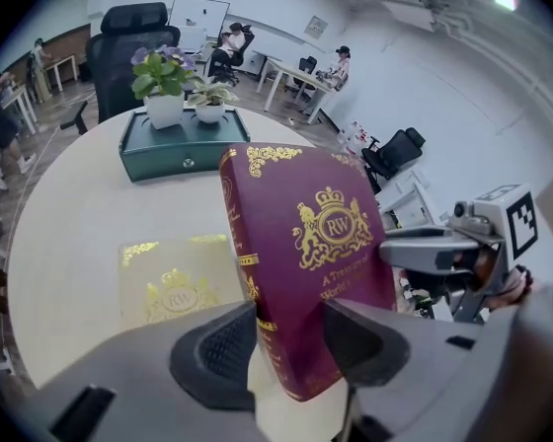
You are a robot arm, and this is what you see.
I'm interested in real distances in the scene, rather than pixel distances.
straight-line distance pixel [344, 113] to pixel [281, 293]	387.4 centimeters
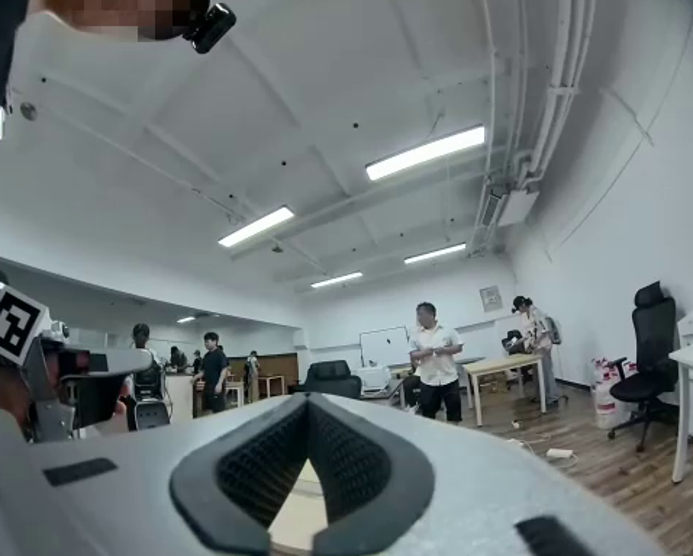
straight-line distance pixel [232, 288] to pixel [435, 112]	463.1 centimeters
